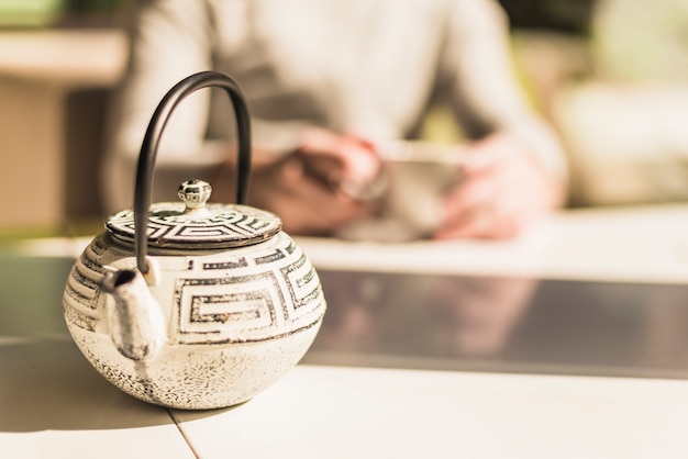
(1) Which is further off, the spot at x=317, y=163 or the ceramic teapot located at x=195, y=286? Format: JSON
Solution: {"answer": "spot at x=317, y=163"}
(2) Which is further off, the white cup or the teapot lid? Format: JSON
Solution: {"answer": "white cup"}
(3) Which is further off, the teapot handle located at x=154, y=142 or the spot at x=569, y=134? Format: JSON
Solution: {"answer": "spot at x=569, y=134"}
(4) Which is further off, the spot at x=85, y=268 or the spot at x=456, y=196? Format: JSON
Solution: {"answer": "spot at x=456, y=196"}
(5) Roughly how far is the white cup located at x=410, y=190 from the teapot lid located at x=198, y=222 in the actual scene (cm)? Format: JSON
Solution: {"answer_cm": 49.9}
